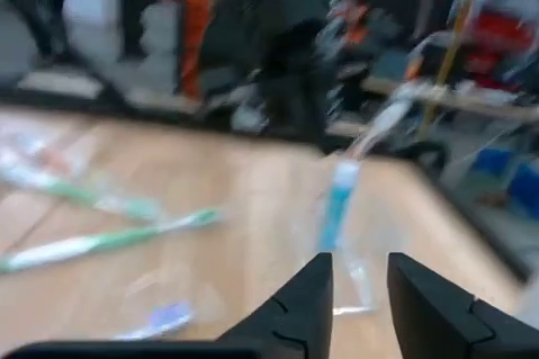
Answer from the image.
Along the gripper's forward direction, how far do the fingertips have left to the toothbrush @ <71, 248>?
About 0.176 metres
Which way, and how far, should the hand shift sideways to be centered on the toothbrush @ <71, 248>?
Left by 0.224 metres
